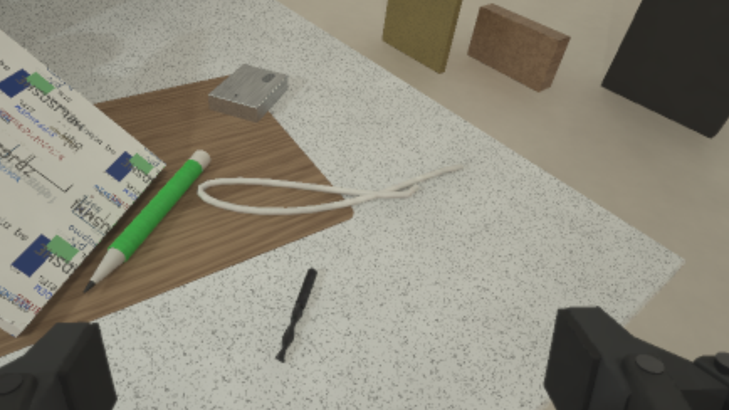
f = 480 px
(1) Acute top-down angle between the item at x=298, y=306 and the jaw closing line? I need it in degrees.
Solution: Approx. 74 deg
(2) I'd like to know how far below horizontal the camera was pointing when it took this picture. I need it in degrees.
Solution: Approx. 44 deg
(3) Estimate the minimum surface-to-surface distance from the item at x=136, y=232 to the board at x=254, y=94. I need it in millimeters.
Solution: Approx. 74 millimetres
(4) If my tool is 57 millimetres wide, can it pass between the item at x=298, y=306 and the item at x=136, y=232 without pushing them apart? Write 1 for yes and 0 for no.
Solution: 1
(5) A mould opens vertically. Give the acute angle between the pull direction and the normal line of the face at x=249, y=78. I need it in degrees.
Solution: Approx. 0 deg
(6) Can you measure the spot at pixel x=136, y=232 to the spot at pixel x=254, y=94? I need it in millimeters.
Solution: Approx. 192 millimetres
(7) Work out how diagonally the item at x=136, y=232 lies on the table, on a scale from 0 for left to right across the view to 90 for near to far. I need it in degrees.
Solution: Approx. 75 deg
